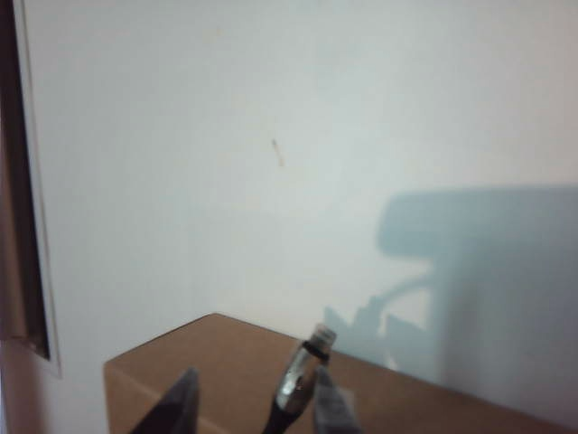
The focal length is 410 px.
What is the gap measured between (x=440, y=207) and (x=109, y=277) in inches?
9.59

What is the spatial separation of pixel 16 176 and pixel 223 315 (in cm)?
27.1

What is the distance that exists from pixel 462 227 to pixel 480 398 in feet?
0.210

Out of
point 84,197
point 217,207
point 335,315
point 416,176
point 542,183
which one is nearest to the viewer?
point 542,183

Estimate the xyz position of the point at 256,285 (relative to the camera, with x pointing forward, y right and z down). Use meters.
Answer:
(0.213, -0.021, 0.035)

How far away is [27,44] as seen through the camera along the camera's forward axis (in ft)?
1.070

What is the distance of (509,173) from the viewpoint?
137mm

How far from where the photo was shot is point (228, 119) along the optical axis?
209mm

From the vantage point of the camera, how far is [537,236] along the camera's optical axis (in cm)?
13.4

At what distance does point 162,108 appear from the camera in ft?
0.782

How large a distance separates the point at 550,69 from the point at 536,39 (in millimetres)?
10

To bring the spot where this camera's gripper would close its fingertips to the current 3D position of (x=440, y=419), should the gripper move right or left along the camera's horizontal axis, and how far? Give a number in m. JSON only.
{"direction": "right", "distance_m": 0.058}

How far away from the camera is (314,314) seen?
7.59 inches

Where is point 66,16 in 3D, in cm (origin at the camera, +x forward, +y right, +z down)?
(28.6, -16.0, -14.0)

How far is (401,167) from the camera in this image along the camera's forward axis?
0.158m

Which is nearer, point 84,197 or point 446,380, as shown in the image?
point 446,380

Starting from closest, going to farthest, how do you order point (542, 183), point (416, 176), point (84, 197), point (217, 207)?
point (542, 183)
point (416, 176)
point (217, 207)
point (84, 197)

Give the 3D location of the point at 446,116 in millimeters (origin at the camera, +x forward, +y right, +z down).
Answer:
(146, 53, -36)

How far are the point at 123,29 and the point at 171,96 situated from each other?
6.0 cm

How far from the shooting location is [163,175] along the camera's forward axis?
0.246 meters

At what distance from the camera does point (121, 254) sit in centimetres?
28.5

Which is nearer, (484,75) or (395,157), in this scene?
(484,75)

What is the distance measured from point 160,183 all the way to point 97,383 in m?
0.193

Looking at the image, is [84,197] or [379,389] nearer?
[379,389]

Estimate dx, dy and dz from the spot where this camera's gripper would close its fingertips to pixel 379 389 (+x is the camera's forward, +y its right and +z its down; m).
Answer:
(0.064, 0.041, 0.028)

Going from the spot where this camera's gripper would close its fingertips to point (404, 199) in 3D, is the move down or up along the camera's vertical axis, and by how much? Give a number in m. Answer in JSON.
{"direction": "up", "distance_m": 0.045}

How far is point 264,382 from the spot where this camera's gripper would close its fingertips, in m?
0.073
